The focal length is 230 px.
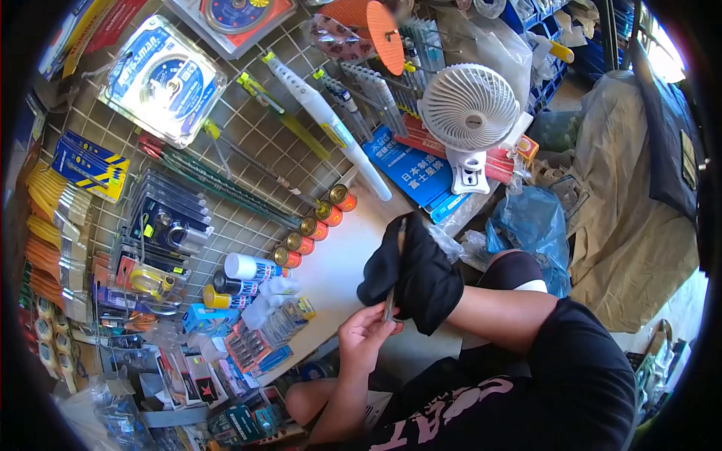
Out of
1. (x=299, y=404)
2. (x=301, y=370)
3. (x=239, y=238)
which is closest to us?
(x=299, y=404)

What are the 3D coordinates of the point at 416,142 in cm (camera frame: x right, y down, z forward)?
(14.0, -19.9, 56.1)

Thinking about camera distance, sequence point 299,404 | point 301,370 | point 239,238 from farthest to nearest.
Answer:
point 301,370 > point 239,238 > point 299,404

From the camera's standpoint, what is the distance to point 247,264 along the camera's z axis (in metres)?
0.508

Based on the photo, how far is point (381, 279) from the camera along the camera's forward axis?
33.1 cm

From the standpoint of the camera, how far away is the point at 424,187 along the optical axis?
523 millimetres

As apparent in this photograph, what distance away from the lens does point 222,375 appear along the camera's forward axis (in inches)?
22.51

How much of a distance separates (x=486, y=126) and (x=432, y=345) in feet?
2.629

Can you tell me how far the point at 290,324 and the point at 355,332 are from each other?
0.295m

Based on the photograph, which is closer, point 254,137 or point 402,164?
point 254,137

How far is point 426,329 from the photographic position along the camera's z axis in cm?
32.0

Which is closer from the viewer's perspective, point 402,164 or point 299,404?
point 299,404

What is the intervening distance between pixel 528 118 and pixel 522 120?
0.089ft

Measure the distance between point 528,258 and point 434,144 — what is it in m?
0.351

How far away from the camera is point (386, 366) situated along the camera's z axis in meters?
0.795

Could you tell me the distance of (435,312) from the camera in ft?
0.987

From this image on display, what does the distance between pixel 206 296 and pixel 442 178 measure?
68.3 centimetres

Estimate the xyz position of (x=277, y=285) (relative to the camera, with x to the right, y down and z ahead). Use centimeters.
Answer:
(-21.8, 16.9, 56.0)

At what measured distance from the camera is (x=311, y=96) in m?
0.219

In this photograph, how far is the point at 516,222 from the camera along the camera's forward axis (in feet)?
1.850

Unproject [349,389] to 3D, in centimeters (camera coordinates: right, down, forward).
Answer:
(-2.1, 29.5, 32.5)

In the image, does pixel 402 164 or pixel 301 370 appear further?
pixel 301 370

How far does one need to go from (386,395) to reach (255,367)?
1.430 ft
